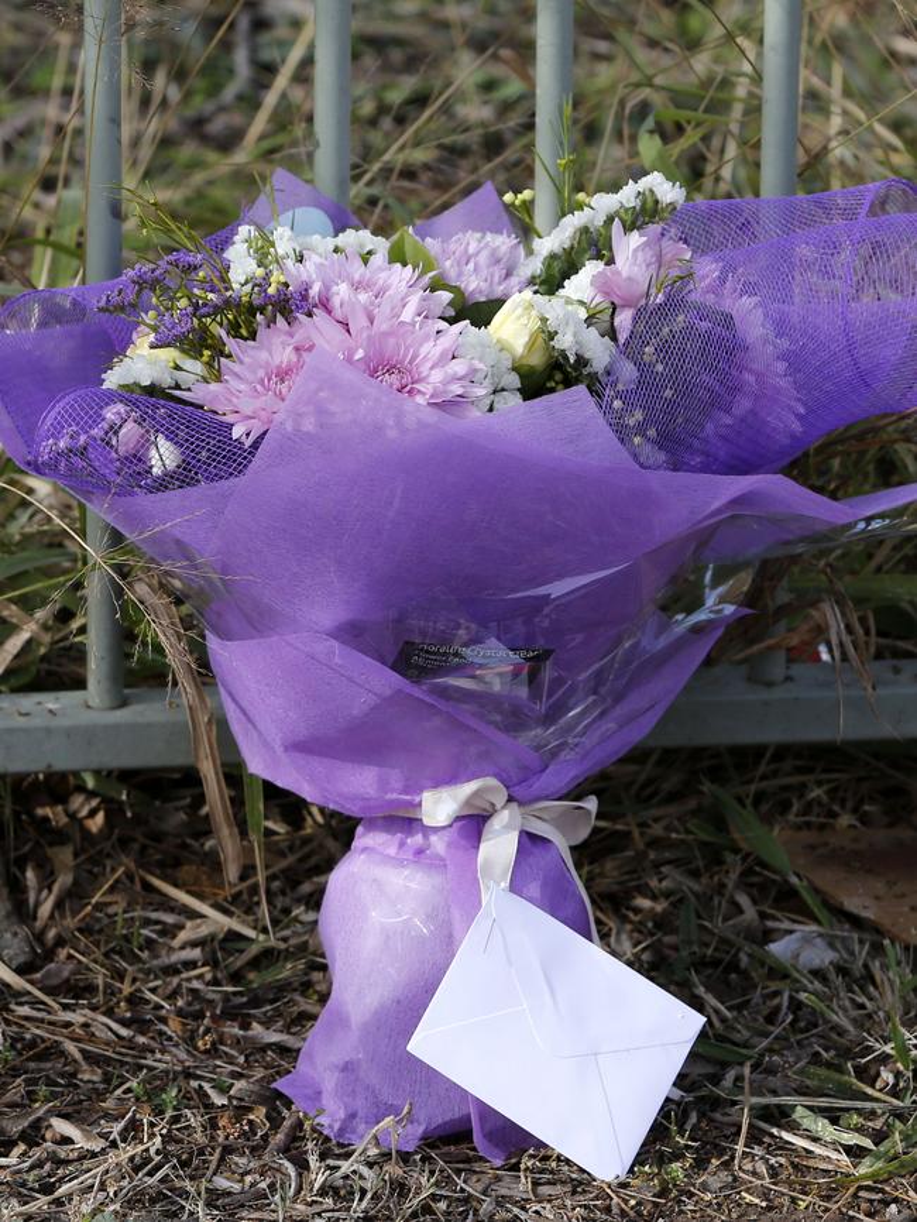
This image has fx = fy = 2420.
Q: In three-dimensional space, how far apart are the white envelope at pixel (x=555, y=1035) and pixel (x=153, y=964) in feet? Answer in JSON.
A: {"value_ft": 1.3}
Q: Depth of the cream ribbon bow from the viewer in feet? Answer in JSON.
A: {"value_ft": 4.9}
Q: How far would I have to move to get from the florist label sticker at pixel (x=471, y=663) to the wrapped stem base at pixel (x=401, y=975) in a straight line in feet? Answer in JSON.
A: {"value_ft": 0.7}
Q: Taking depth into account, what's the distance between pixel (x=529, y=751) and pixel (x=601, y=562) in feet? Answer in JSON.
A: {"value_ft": 0.5}
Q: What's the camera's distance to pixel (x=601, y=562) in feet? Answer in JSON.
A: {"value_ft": 4.5}
